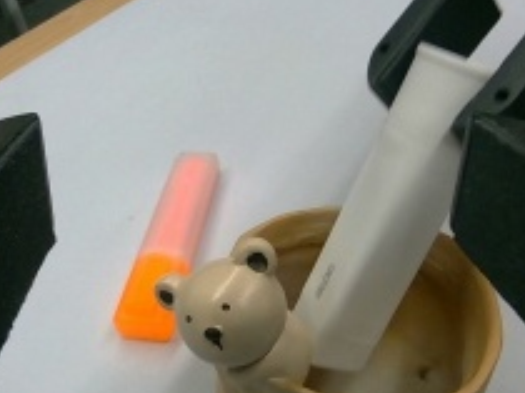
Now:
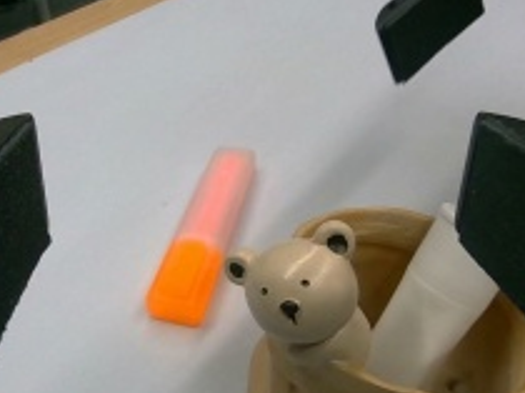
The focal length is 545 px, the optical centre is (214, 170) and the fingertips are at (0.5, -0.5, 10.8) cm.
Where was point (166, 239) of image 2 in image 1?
[132, 255]
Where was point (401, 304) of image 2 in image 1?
[338, 310]
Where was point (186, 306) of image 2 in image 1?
[153, 323]
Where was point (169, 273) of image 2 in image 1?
[134, 291]
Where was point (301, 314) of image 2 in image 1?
[225, 339]
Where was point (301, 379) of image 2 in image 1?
out of view
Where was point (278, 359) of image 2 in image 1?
[224, 380]
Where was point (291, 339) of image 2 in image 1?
[224, 363]
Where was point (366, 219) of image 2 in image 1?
[308, 220]
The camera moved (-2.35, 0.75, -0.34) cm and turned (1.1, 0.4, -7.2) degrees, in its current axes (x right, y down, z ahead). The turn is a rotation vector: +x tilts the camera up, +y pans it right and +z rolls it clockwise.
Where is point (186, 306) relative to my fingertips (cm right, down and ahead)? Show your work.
In image 1: (153, 323)
Lens distortion: small
With the camera's turn undone = (153, 323) rotated by (-1.1, -0.4, 7.2) degrees = (129, 325)
Disparity in x = 129 − 186 = -57 px
Pixels from centre = 129 − 214 = -85 px
Depth = (focal length × move right − pixels from centre × move ahead) / disparity = (545 × (-2.35) − (-85) × (-0.34)) / (-57) = (-1280.75 − 28.9) / (-57) = -1309.65 / (-57) = 23.0 cm
Right of the camera = (x − centre x) × depth / focal length = (186 − 214) × 23.0 / 545 = -1.2 cm
Down from the camera = (y − centre y) × depth / focal length = (306 − 170) × 23.0 / 545 = 5.7 cm
From the fingertips = (right, down, depth) − fingertips = (-1.2, 5.7, 23.0) − (0.5, -0.5, 10.8) = (-1.7, 6.2, 12.2) cm
Between the fingers? no
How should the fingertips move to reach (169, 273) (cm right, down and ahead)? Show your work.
In image 1: (134, 291)
Lens distortion: small
With the camera's turn undone = (134, 291) rotated by (-1.1, -0.4, 7.2) degrees = (114, 291)
Disparity in x = 114 − 169 = -55 px
Pixels from centre = 114 − 214 = -100 px
Depth = (focal length × move right − pixels from centre × move ahead) / disparity = (545 × (-2.35) − (-100) × (-0.34)) / (-55) = (-1280.75 − 34) / (-55) = -1314.75 / (-55) = 23.9 cm
Right of the camera = (x − centre x) × depth / focal length = (169 − 214) × 23.9 / 545 = -2.0 cm
Down from the camera = (y − centre y) × depth / focal length = (273 − 170) × 23.9 / 545 = 4.5 cm
From the fingertips = (right, down, depth) − fingertips = (-2.0, 4.5, 23.9) − (0.5, -0.5, 10.8) = (-2.5, 5.0, 13.1) cm
Between the fingers? no
